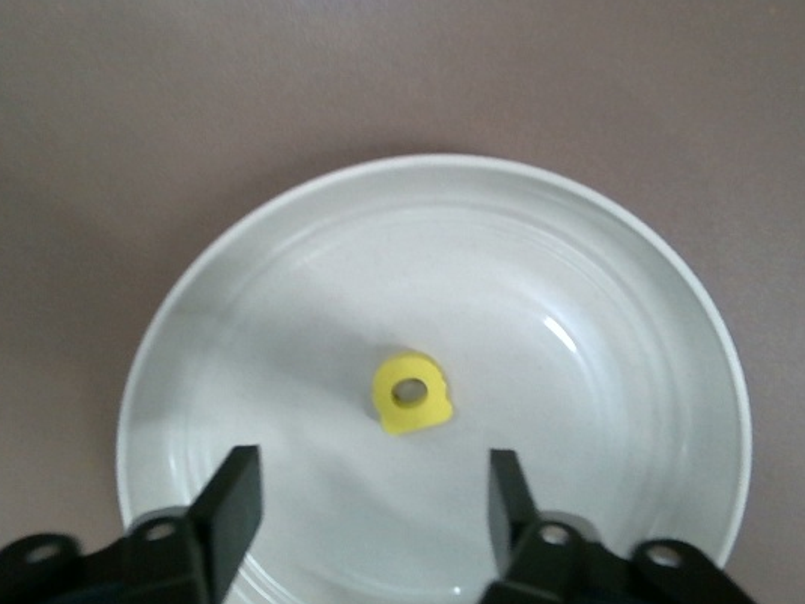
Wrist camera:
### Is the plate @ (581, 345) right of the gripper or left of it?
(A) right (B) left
(A) right

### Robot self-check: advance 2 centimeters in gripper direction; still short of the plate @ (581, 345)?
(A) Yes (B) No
(A) Yes

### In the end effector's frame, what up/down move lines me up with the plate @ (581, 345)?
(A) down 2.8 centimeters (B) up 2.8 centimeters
(B) up 2.8 centimeters

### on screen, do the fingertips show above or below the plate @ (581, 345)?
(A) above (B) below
(B) below

